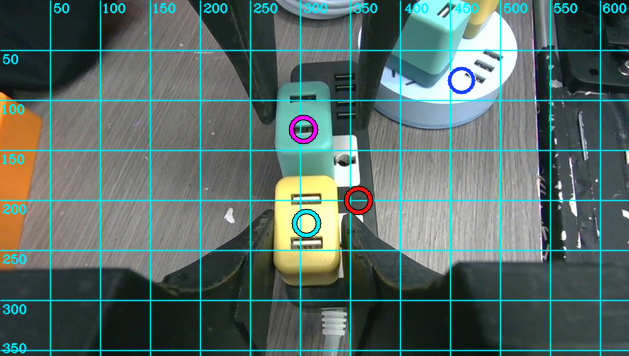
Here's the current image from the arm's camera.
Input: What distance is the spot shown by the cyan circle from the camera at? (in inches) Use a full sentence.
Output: The camera sees the spot shown by the cyan circle at a depth of 4.9 in.
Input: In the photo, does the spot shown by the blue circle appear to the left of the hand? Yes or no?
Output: no
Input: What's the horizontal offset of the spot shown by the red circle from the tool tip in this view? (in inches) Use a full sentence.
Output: Lining my fingers up with the spot shown by the red circle takes a sideways move of 1.0 in right.
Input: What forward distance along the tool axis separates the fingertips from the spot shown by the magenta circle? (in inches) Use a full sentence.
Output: Moving straight along its axis, the tool tip reaches the level of the spot shown by the magenta circle after 0.8 in.
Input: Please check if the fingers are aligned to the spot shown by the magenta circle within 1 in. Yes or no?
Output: no
